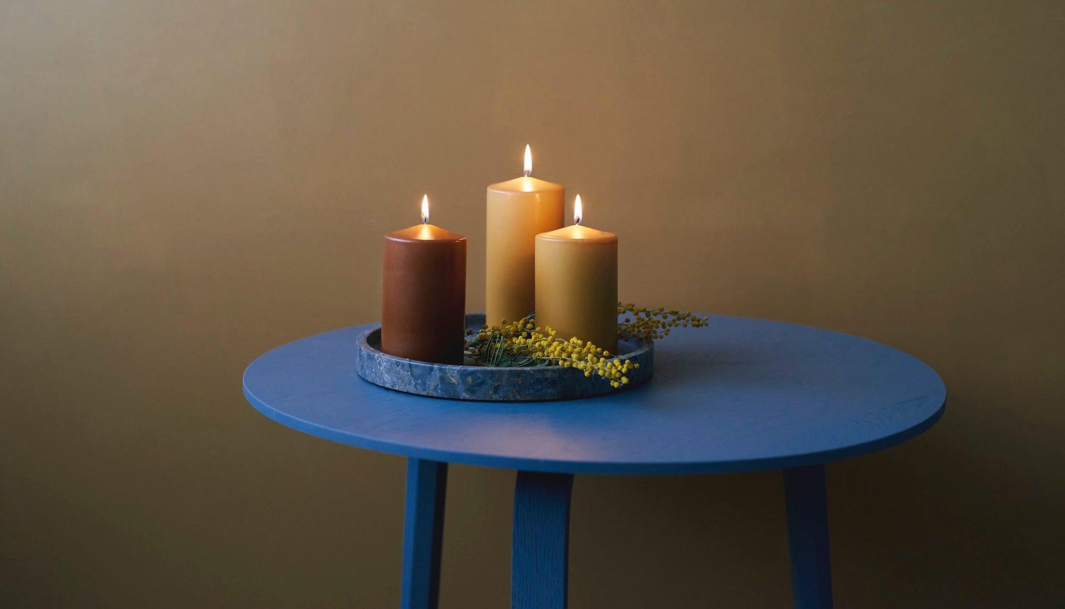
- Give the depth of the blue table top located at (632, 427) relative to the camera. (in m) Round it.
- 1.11 metres from the camera.
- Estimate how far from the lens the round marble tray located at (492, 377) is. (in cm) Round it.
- Roughly 117 centimetres from the viewpoint.
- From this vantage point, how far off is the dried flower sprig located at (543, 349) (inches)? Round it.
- 46 inches or so.
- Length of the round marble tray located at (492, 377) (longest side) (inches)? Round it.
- Around 10 inches long.
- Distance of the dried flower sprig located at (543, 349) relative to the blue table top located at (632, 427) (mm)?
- Straight line: 118 millimetres.
